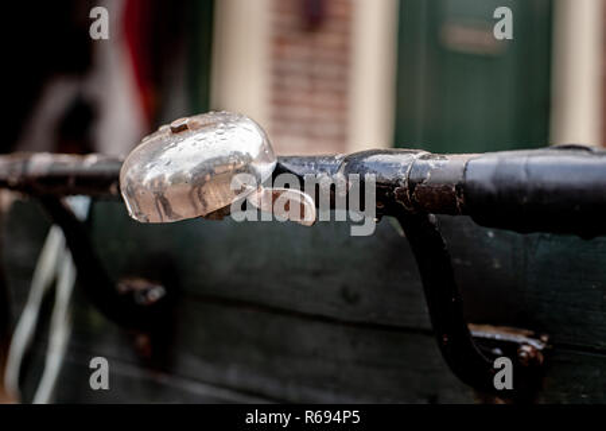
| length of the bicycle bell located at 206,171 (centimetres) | 7.5 |
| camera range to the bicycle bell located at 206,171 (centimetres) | 46.0 |
